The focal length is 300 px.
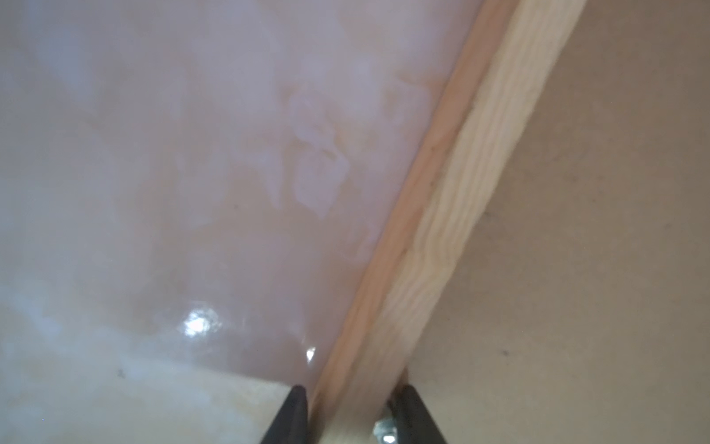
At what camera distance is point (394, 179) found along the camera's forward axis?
0.283 ft

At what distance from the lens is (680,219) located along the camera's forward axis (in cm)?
10.3

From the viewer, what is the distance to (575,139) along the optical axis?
9.1cm

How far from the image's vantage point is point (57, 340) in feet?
0.28

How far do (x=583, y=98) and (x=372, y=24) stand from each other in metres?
0.06

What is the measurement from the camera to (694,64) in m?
0.09

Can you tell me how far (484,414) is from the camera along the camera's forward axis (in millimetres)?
111

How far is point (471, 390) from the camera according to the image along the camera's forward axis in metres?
0.11

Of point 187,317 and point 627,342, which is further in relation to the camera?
point 627,342

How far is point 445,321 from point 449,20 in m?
0.08

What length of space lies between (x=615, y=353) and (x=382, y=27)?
5.34 inches

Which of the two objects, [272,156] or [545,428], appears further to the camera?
[545,428]

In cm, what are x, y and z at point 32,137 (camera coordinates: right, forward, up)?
(-7.8, 7.1, 1.9)

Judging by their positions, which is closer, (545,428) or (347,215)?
(347,215)

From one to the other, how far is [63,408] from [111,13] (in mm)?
107

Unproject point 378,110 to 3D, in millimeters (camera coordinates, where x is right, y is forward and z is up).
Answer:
(6, 81, 28)

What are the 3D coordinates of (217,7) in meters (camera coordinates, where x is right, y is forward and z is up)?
(-0.032, 0.070, 0.046)

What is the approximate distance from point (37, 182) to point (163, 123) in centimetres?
3.5

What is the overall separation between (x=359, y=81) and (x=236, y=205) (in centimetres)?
4.5

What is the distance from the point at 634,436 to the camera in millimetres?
125

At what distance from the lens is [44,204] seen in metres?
0.07
